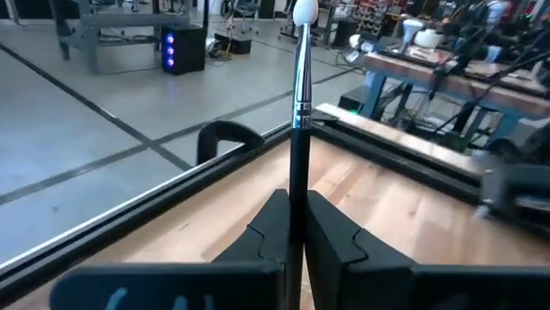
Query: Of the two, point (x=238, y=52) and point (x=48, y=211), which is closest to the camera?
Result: Of the two, point (x=238, y=52) and point (x=48, y=211), the one nearest the camera is point (x=48, y=211).
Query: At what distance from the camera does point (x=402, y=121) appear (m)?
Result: The z-distance from the camera to point (x=402, y=121) is 2.23m.
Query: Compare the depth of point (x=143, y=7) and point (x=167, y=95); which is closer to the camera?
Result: Of point (x=143, y=7) and point (x=167, y=95), the camera is closer to point (x=167, y=95).
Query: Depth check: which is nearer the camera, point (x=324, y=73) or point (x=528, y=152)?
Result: For point (x=324, y=73) versus point (x=528, y=152), closer to the camera is point (x=528, y=152).
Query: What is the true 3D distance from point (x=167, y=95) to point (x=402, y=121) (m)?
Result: Point (x=167, y=95) and point (x=402, y=121) are 2.00m apart.
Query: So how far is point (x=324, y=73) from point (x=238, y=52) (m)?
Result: From point (x=324, y=73) to point (x=238, y=52) it is 1.23m.
